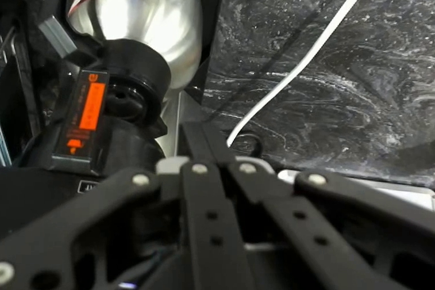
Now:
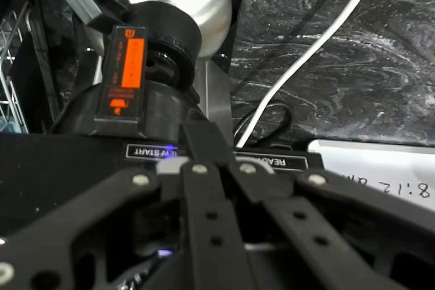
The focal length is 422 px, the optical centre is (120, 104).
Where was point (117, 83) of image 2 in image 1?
[76, 124]
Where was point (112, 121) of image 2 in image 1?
[67, 159]
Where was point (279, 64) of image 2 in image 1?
[250, 97]
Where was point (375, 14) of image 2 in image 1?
[338, 57]
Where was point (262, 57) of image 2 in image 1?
[235, 90]
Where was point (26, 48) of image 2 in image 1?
[10, 68]
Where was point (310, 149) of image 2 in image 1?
[279, 178]
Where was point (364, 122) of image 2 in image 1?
[330, 156]
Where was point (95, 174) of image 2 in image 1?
[48, 206]
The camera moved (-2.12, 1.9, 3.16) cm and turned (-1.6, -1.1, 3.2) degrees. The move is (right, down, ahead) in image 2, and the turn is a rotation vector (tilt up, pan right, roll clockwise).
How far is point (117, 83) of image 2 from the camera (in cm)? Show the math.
Same point in image 1: (76, 124)
Lens distortion: small
Without the rotation = (76, 124) rotated by (1.6, 1.1, -3.2) degrees = (85, 114)
Parallax in x = 85 - 117 = -32 px
Pixels from centre = 85 - 120 = -35 px
Depth = (focal length · move right - pixels from centre · move ahead) / parallax = (422 · (-2.12) - (-35) · 3.16) / (-32) = (-894.64 - (-110.6)) / (-32) = -784.04 / (-32) = 24.5 cm
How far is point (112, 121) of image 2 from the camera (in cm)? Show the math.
Same point in image 1: (67, 159)
Lens distortion: small
Without the rotation = (67, 159) rotated by (1.6, 1.1, -3.2) degrees = (78, 150)
Parallax in x = 78 - 112 = -34 px
Pixels from centre = 78 - 120 = -42 px
Depth = (focal length · move right - pixels from centre · move ahead) / parallax = (422 · (-2.12) - (-42) · 3.16) / (-34) = (-894.64 - (-132.72)) / (-34) = -761.92 / (-34) = 22.4 cm
